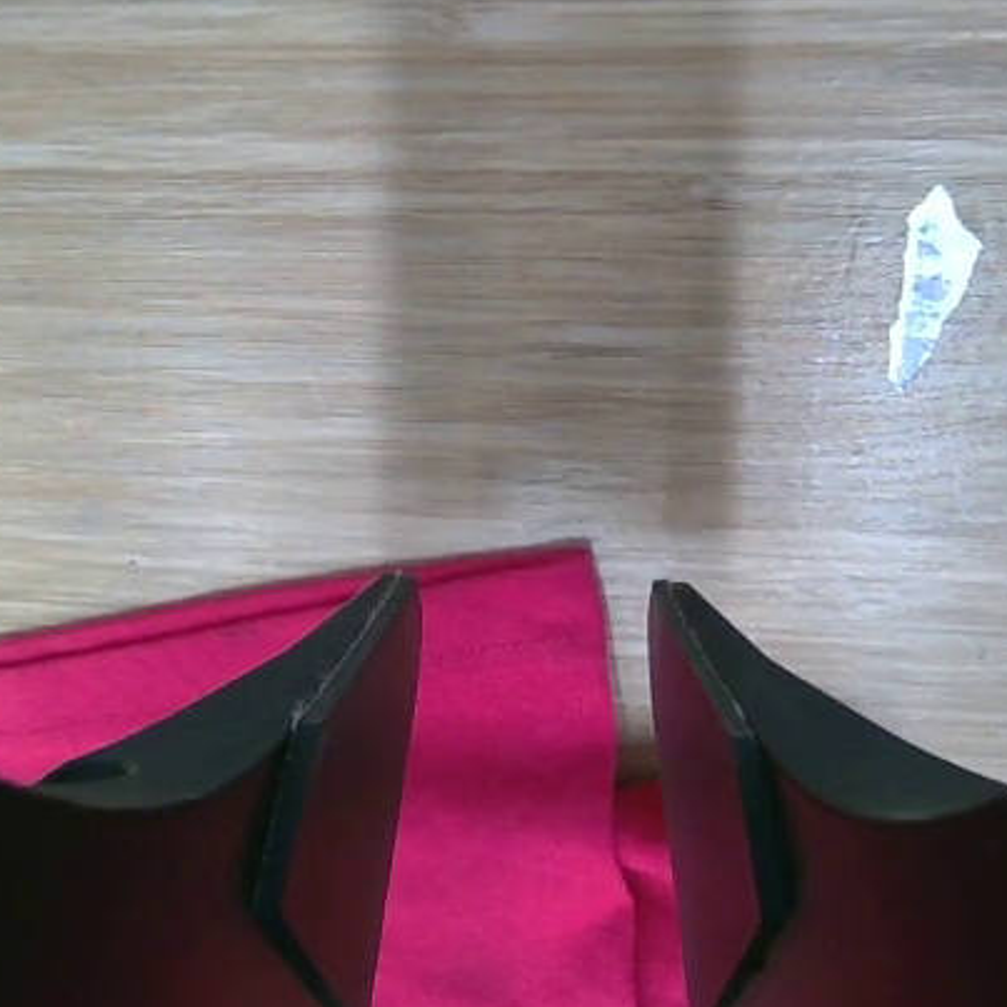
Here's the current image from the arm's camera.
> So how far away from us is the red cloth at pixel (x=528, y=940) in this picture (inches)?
7.4 in
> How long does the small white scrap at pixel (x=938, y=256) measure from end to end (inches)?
1.0 in
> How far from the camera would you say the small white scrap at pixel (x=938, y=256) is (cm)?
13.9 cm
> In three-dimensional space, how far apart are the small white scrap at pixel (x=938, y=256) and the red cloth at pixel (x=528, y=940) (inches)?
5.6 in
